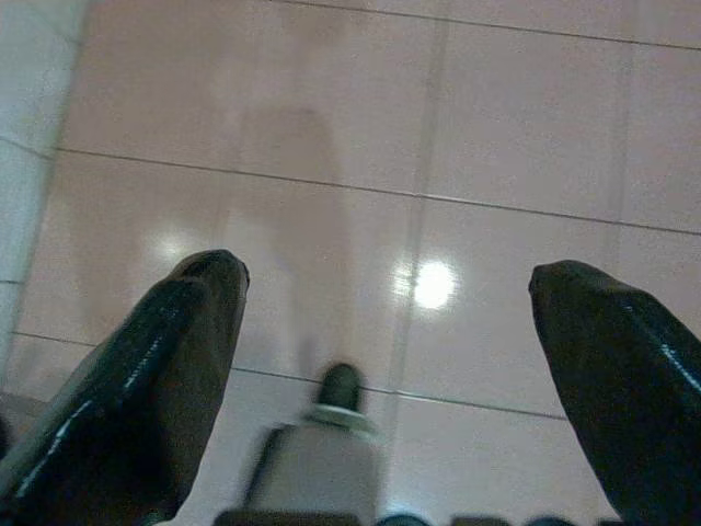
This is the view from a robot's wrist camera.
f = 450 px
The distance between the lens and the surface at <477, 93> is seventy-one centimetres.
Measured in 3D, the distance from the surface at <508, 244> to the surface at <477, 93> is twenty-five centimetres.
Between the surface at <438, 118> and the surface at <275, 147>, the distance is twenty-six centimetres.
In camera coordinates, the surface at <508, 244> has a depth of sixty-nine centimetres.
The distance from the camera to the surface at <275, 147> comes out to sixty-eight centimetres.
Looking through the camera, the surface at <329, 309> is about sixty-five centimetres away.
The distance between the lens and the surface at <338, 264> is sixty-six centimetres.
Relative to the camera, the surface at <478, 227> sits at a depth of sixty-nine centimetres.
